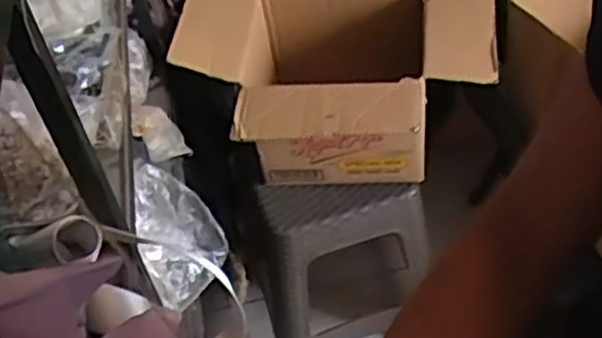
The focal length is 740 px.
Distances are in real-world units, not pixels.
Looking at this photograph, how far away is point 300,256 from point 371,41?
15.53 inches

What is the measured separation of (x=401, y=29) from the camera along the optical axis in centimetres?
129.5

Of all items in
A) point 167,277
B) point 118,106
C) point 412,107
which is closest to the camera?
point 118,106

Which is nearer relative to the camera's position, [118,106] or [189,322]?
[118,106]

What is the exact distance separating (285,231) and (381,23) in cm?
40.0

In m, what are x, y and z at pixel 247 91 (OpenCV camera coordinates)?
(-0.078, -0.114, 1.095)

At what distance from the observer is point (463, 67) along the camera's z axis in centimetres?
107.3

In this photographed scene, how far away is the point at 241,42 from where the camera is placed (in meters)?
1.150

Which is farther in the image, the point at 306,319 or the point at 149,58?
the point at 306,319

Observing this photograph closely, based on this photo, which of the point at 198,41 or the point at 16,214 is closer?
the point at 16,214

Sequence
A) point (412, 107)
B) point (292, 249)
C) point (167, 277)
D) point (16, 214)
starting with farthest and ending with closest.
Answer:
point (292, 249) → point (412, 107) → point (167, 277) → point (16, 214)

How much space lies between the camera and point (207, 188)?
1.423m

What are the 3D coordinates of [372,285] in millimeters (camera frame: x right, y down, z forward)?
(163, 265, 1680)

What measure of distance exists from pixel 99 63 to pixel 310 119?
407 millimetres

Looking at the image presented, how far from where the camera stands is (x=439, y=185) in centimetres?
174.1

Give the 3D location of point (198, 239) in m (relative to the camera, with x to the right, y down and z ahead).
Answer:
(-0.117, 0.081, 0.857)

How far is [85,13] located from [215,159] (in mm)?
741

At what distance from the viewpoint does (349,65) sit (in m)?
1.296

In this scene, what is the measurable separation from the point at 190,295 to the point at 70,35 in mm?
333

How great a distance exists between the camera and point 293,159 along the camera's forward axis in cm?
120.8

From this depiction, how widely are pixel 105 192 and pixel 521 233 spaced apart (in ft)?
1.122

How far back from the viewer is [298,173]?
1.239 meters

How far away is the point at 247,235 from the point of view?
169.7 centimetres
